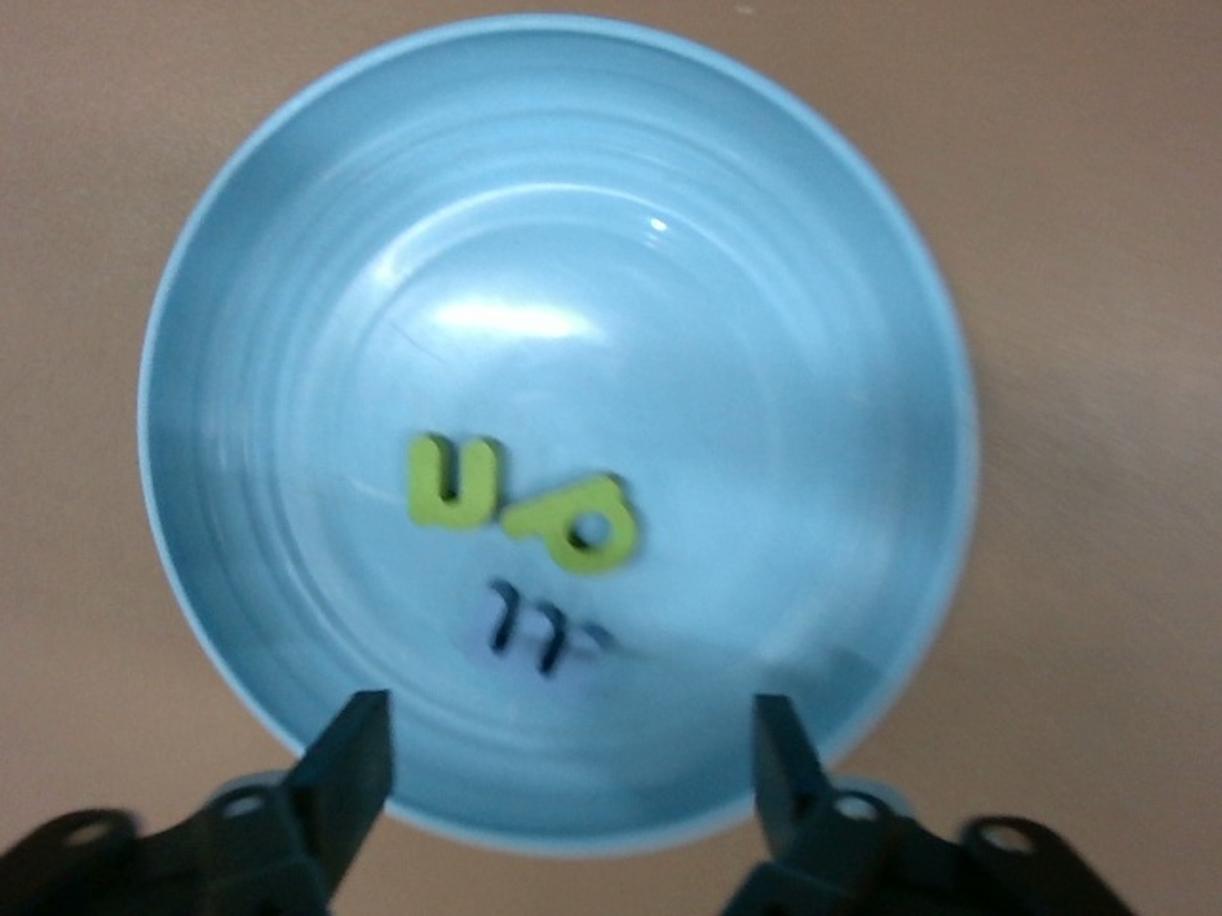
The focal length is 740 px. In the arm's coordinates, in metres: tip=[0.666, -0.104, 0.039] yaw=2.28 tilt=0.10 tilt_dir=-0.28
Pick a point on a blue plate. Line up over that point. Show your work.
Blue plate: pixel (802, 266)
Where the gripper would land: (590, 677)
Error right in the image ≈ 0.054 m
Error up in the image ≈ 0.106 m
Image right, in the arm's axes = (cos(yaw), sin(yaw)) = (cos(2.28), sin(2.28)) = (-0.651, 0.759)
Image up, in the arm's axes = (-sin(yaw), cos(yaw)) = (-0.759, -0.651)
Move = error right * image right + error up * image up = 0.054 * (-0.651, 0.759) + 0.106 * (-0.759, -0.651) = (-0.116, -0.028) m
Target = tip + move = (0.666, -0.104) + (-0.116, -0.028) = (0.550, -0.132) m
Length of the move = sqrt((-0.116)^2 + (-0.028)^2) = 0.119 m
Lined up already (within 0.02 m)? 0.119 >= 0.02, so no
